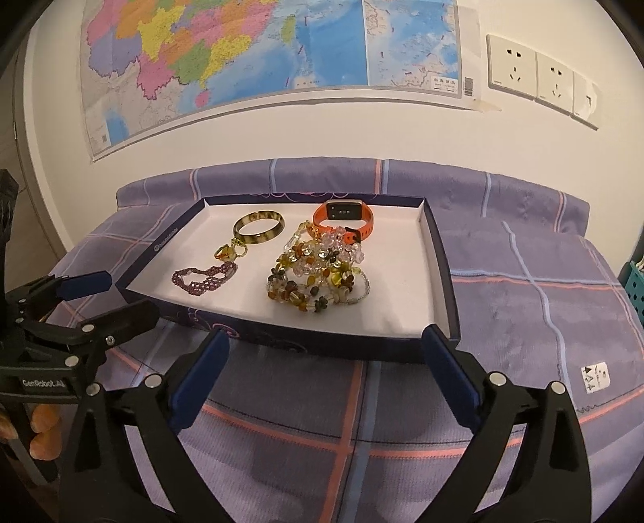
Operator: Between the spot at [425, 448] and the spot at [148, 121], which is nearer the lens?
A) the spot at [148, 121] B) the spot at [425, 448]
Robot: B
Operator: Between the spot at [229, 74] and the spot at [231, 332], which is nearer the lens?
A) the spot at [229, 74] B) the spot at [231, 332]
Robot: B
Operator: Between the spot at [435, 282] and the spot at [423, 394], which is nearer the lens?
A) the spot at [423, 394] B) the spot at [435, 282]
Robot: A
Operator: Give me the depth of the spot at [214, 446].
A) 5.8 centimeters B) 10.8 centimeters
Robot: B
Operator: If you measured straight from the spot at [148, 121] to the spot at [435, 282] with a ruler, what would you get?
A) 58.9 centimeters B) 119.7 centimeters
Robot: A
